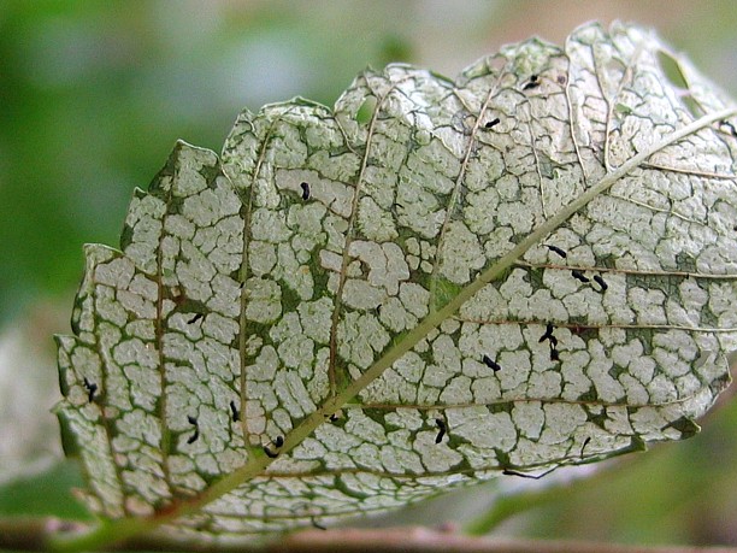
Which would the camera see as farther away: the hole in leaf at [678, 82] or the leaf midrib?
the hole in leaf
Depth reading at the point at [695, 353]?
approximately 3 in
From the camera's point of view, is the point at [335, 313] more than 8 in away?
no
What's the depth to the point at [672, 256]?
approximately 3 in
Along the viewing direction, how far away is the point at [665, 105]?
approximately 3 in
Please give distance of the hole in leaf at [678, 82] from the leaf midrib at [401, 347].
approximately 2 in
